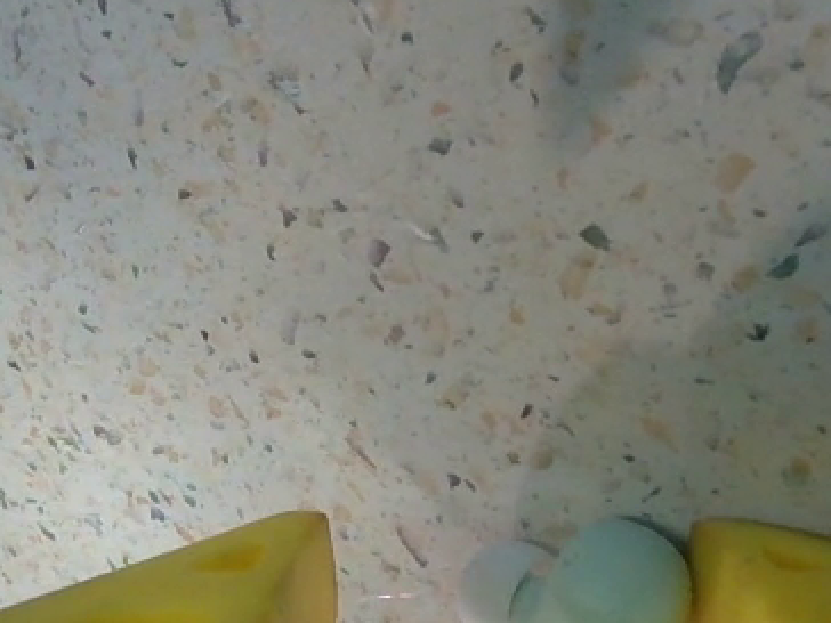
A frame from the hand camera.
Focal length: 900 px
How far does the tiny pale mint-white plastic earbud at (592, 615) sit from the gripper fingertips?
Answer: 1.1 centimeters
